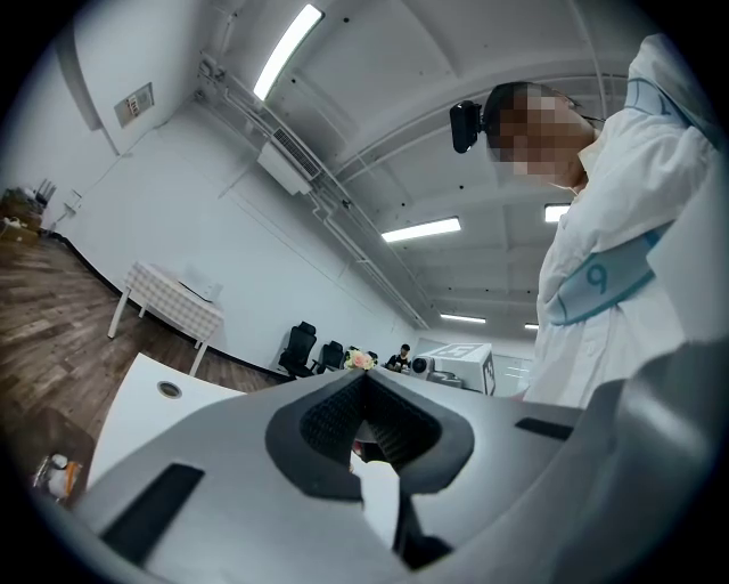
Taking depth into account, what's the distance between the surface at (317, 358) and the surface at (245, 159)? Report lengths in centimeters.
379.1 centimeters
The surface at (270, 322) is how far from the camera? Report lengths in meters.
2.601 meters
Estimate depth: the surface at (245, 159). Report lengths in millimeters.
2047 millimeters
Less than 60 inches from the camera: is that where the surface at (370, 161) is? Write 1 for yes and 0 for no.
0
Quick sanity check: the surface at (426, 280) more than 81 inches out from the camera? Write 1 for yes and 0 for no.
1
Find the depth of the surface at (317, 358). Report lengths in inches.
126.2 inches
